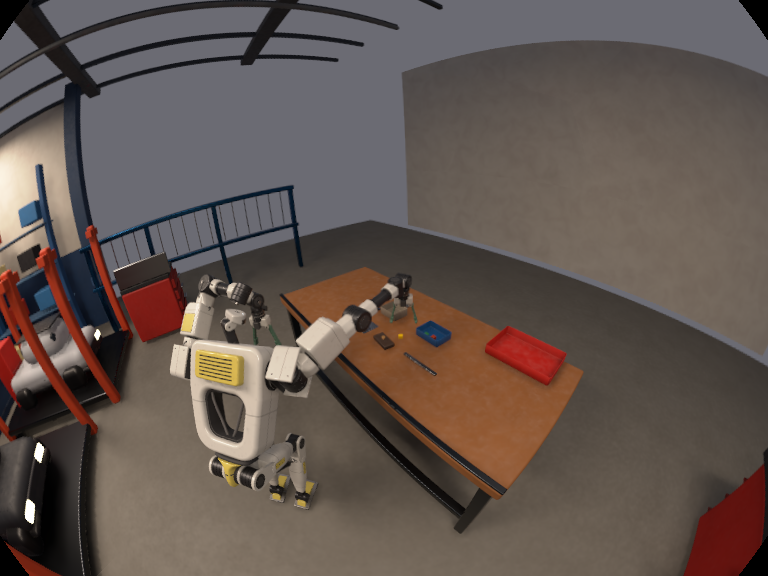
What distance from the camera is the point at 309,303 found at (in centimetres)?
207.6

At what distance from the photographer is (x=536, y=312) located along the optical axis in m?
3.285

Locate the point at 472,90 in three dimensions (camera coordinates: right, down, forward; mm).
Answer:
(1883, -4203, 4599)

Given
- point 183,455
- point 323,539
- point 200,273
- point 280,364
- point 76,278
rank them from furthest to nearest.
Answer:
point 200,273 → point 76,278 → point 183,455 → point 323,539 → point 280,364

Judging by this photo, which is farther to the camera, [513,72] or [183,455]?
[513,72]

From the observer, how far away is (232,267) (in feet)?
17.831

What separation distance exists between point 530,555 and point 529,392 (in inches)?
43.62

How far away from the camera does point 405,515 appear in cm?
130.2

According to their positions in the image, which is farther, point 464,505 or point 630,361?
point 630,361

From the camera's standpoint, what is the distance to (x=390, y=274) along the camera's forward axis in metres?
4.607

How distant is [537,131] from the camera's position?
13.021 ft

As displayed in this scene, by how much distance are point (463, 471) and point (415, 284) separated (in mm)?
3444

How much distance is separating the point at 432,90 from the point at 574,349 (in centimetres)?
618.2

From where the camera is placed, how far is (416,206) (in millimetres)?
7200

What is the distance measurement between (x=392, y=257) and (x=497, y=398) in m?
4.351

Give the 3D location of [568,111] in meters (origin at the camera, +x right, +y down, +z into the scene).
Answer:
(3.211, -3.072, 3.331)

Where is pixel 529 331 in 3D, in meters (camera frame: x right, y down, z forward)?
(1.731, 0.518, 2.936)

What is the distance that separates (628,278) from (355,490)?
5114mm

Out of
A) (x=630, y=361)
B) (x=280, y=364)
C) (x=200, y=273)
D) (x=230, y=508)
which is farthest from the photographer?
(x=200, y=273)

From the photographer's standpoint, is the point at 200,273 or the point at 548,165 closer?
the point at 548,165

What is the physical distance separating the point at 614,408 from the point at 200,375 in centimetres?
306.5

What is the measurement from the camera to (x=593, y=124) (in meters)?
3.085

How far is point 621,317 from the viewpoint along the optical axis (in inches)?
115.41
